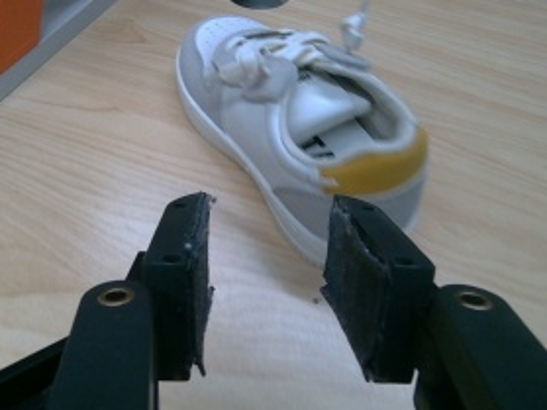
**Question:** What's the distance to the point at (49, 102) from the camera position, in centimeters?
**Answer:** around 24 centimeters

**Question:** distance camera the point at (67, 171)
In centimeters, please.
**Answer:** around 21 centimeters

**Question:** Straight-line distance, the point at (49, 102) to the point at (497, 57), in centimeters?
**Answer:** around 28 centimeters

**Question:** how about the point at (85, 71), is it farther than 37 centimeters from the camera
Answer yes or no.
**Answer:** no

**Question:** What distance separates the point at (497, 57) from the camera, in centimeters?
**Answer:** around 29 centimeters

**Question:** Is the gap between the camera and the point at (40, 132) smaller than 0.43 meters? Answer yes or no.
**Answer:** yes

